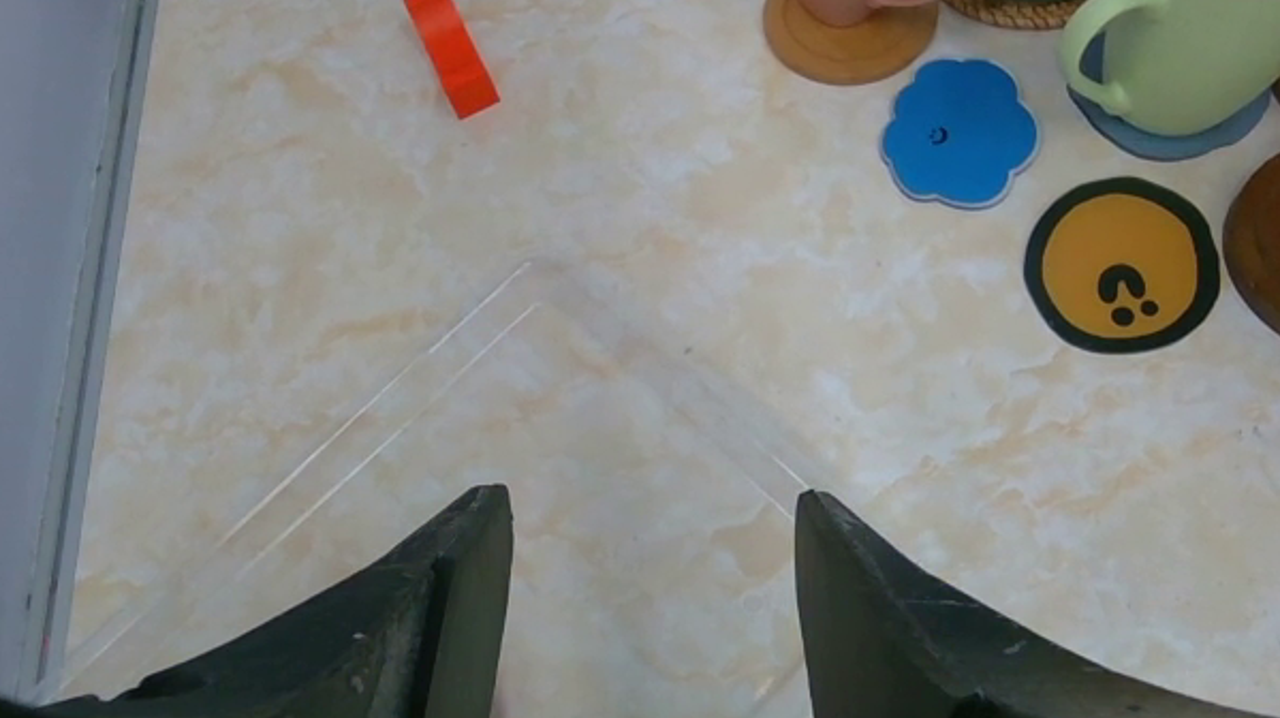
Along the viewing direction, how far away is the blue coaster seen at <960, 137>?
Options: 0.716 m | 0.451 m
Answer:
0.451 m
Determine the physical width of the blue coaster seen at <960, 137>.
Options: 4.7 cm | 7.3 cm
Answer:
7.3 cm
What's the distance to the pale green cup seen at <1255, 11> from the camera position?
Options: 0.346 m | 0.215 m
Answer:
0.346 m
